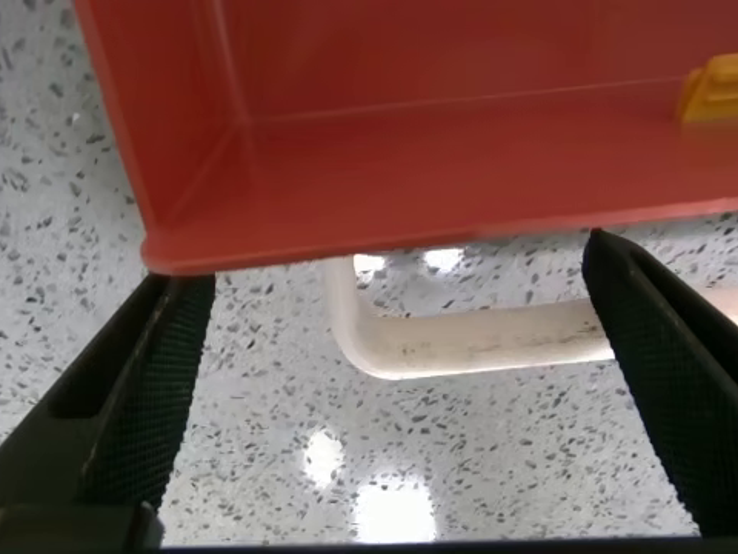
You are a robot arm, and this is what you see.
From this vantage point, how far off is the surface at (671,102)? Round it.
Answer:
12cm.
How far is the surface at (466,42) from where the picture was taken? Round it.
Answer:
12cm.
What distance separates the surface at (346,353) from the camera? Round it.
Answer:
15cm.
